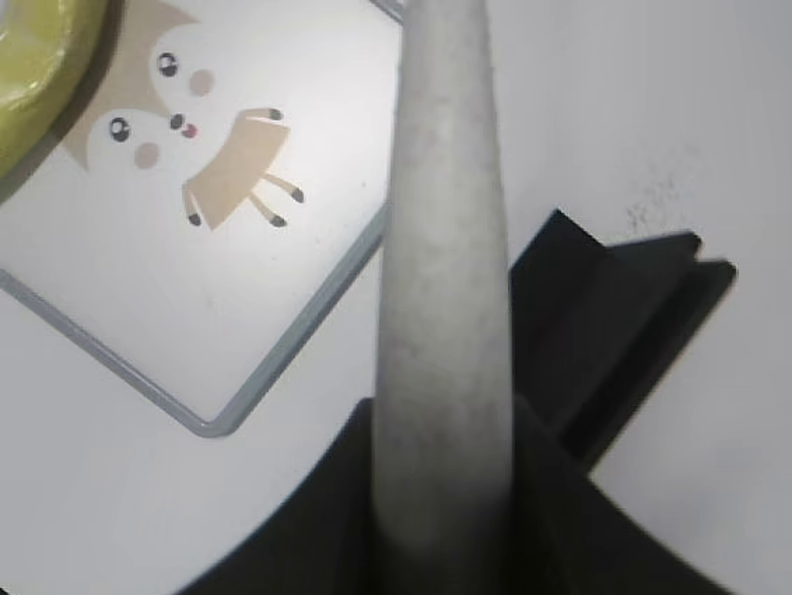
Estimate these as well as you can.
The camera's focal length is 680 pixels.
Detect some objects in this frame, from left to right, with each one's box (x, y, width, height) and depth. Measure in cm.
1. white cartoon fox tray: [0, 0, 402, 437], 32.8 cm
2. yellow bowl: [0, 0, 106, 176], 29.6 cm

